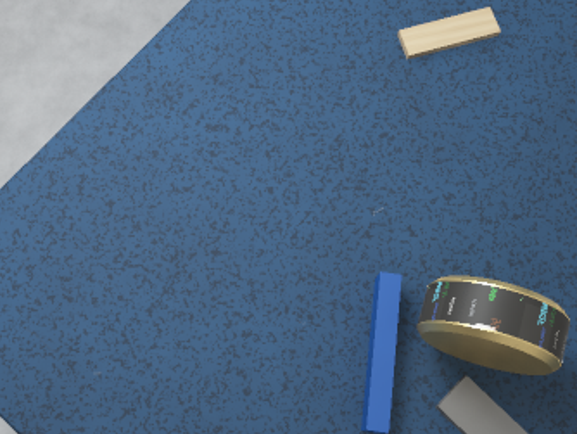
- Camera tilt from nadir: 18 deg
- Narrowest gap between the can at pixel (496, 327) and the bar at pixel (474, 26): 0.179 m
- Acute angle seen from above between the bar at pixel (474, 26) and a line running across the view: 17 deg
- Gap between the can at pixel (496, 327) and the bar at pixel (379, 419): 0.013 m
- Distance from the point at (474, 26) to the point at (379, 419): 0.298 m
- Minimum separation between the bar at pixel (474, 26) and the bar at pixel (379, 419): 0.170 m
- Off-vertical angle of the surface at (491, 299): 71 deg
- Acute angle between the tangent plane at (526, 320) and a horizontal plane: 9 deg
